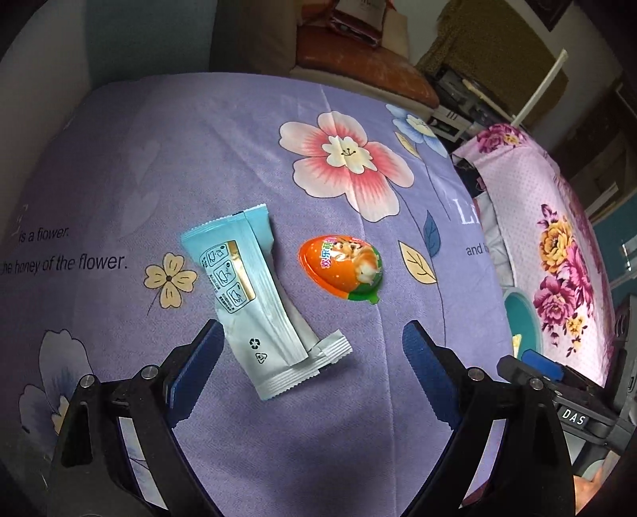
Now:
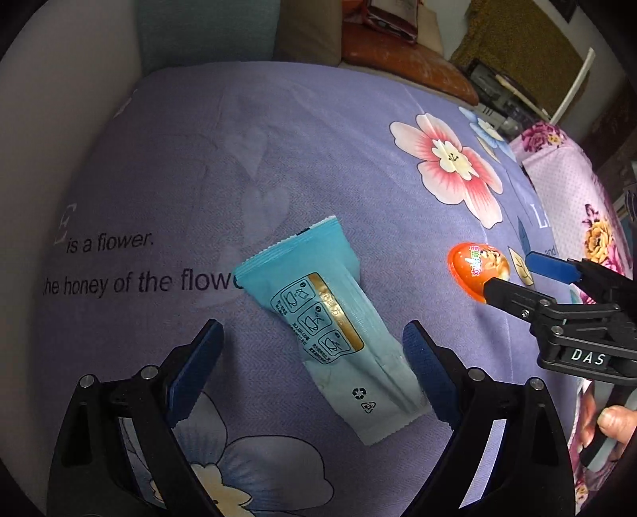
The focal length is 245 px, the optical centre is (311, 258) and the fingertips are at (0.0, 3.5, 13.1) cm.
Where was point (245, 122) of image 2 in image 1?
[149, 134]
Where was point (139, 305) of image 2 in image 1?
[55, 280]
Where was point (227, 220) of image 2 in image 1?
[113, 218]
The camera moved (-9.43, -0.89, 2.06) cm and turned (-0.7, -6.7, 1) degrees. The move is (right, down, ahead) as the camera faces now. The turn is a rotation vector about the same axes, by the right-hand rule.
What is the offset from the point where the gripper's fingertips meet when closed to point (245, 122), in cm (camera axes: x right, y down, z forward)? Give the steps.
Same point in image 1: (149, 134)
Lens distortion: too large to triangulate
Estimated depth ≈ 19.3 cm
Right of the camera ≈ -6.0 cm
Down from the camera ≈ -12.4 cm
Offset = (right, down, depth) - fingertips = (-6.0, -12.4, 19.3) - (0.0, 3.5, 13.1) = (-6.0, -15.9, 6.2) cm
Would closing now pinch that exact spot? no
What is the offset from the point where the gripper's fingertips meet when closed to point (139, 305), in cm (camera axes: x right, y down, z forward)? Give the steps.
Same point in image 1: (55, 280)
Lens distortion: too large to triangulate
Estimated depth ≈ 12.1 cm
Right of the camera ≈ -10.6 cm
Down from the camera ≈ 2.9 cm
Offset = (right, down, depth) - fingertips = (-10.6, 2.9, 12.1) - (0.0, 3.5, 13.1) = (-10.6, -0.6, -1.0) cm
Would closing now pinch that exact spot? no
